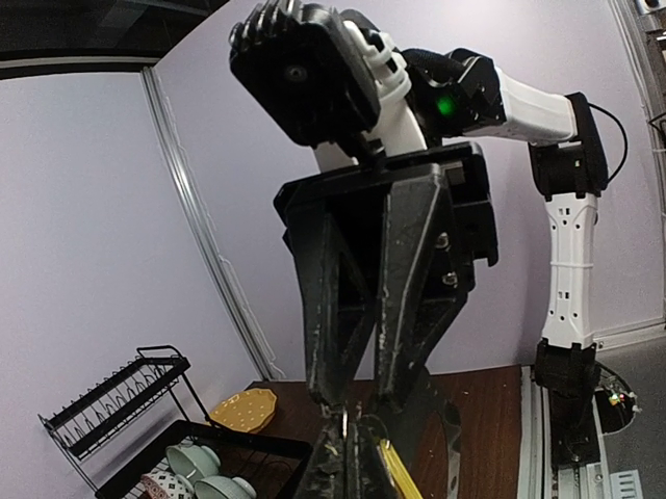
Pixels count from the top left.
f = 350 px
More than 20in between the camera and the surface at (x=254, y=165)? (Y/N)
Y
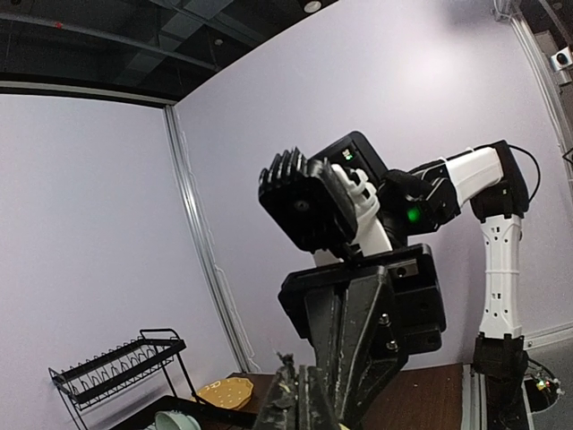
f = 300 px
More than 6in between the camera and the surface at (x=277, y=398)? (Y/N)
N
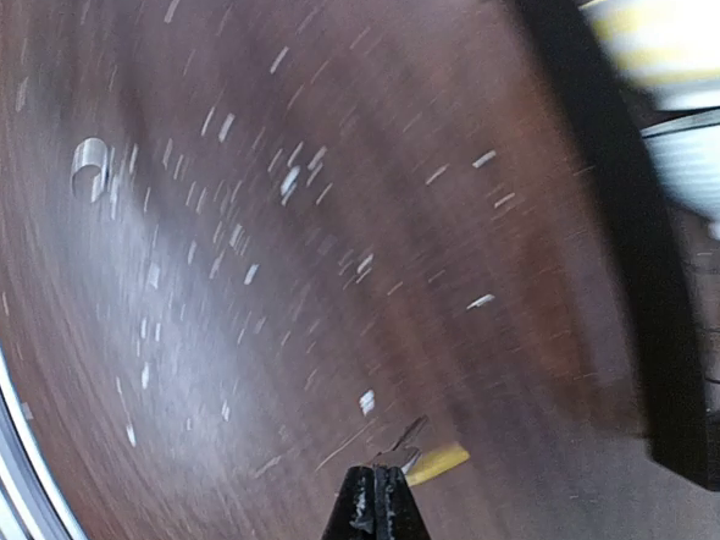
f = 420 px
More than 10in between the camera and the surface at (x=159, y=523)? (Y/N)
N
